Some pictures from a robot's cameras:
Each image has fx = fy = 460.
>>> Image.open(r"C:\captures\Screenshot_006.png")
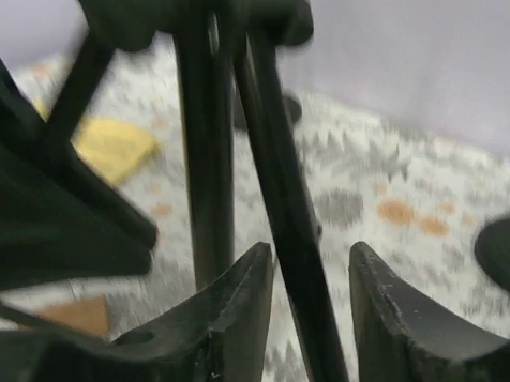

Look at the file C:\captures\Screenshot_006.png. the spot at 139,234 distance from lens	19 cm
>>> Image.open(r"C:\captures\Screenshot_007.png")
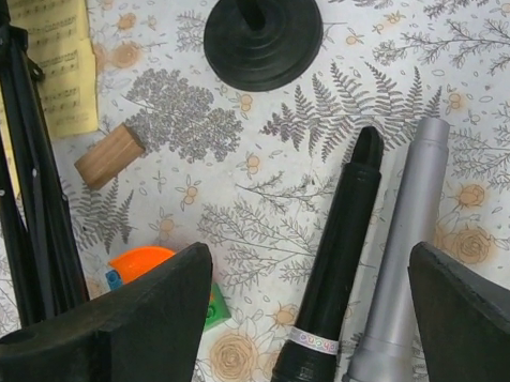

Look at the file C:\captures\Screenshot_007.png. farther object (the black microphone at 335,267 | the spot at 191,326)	the black microphone at 335,267
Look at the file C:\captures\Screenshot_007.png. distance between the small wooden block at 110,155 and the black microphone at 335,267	23 cm
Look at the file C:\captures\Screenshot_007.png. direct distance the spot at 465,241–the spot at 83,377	32 cm
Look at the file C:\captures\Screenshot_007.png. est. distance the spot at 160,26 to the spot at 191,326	41 cm
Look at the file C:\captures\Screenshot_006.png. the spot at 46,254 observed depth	17 cm
